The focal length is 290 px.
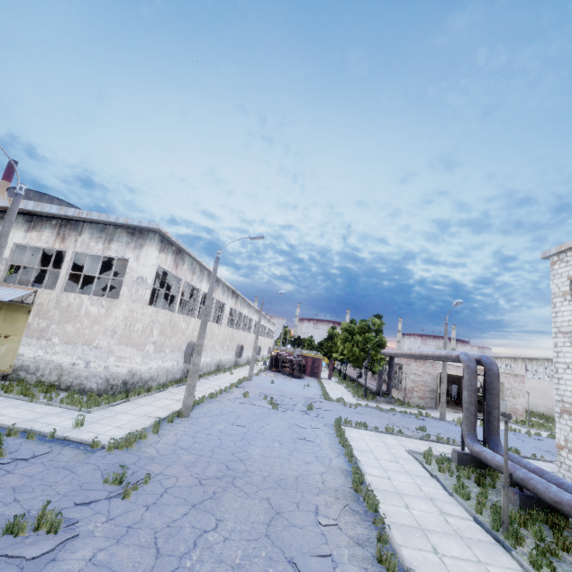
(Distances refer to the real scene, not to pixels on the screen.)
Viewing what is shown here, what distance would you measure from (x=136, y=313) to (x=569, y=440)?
2253cm

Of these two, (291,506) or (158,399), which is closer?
(291,506)

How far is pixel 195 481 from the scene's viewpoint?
335 inches

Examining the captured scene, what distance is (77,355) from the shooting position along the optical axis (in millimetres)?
16372

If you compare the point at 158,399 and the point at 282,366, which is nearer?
the point at 158,399

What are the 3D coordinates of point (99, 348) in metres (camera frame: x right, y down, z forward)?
(-10.61, 3.57, 16.39)

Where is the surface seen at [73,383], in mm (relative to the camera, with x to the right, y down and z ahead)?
(-11857, 5452, 16054)

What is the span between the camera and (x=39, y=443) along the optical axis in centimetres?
937

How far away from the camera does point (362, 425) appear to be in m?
17.7

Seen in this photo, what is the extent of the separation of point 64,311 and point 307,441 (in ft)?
51.3

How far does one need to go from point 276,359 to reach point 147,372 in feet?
93.1

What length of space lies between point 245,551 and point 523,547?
7.51 m

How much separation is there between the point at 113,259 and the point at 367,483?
29664 mm

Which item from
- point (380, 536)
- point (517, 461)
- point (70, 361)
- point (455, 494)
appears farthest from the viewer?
point (70, 361)

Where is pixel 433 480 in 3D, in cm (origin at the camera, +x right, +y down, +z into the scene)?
(582, 769, 1134)

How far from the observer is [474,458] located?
13.7 m

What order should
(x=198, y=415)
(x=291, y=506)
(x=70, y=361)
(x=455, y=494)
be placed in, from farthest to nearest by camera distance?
(x=70, y=361) > (x=198, y=415) > (x=455, y=494) > (x=291, y=506)

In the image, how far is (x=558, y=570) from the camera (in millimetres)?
6939

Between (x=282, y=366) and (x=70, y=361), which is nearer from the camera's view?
(x=70, y=361)

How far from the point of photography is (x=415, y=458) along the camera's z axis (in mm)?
13583

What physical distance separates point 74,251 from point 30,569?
56.6ft

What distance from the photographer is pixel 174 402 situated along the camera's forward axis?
17263 mm

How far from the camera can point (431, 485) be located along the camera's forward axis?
35.4 ft
